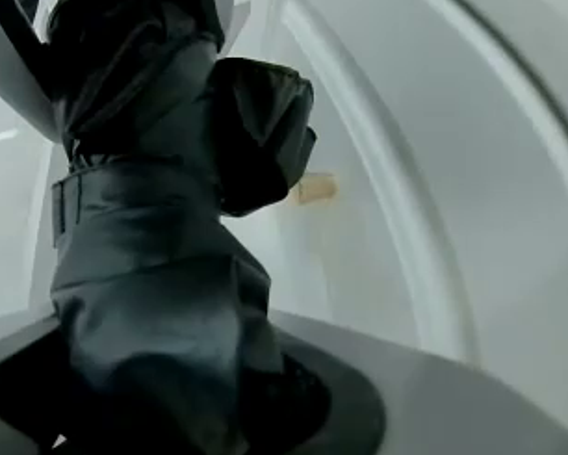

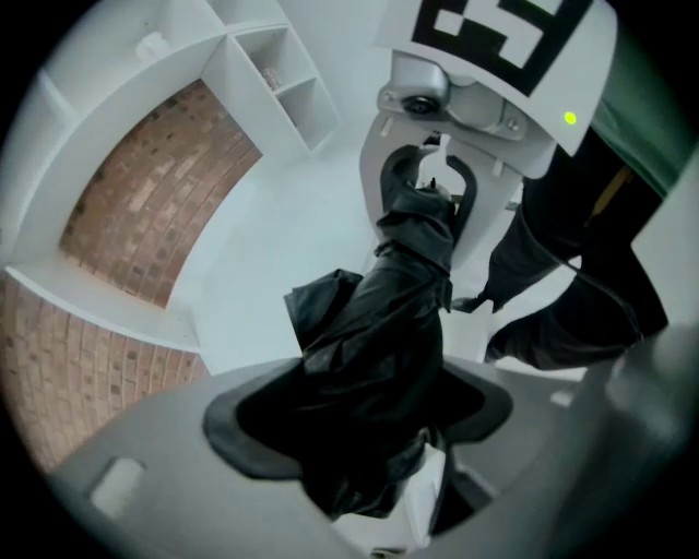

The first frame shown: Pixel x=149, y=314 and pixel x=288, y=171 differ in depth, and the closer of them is pixel x=149, y=314.
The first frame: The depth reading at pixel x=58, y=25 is 0.07 meters.
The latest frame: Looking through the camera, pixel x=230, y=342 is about 0.32 meters away.
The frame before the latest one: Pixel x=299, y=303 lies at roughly 0.40 meters from the camera.
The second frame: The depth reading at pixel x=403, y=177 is 0.12 meters.
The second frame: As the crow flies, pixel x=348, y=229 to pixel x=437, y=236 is 0.30 meters.
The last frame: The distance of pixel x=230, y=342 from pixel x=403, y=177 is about 0.45 meters.
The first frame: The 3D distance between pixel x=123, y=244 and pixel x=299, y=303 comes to 0.34 meters.
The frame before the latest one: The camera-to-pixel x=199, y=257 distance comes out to 0.08 meters.
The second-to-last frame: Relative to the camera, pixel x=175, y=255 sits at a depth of 0.08 meters.
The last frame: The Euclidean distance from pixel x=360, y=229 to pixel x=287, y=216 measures 0.22 meters.
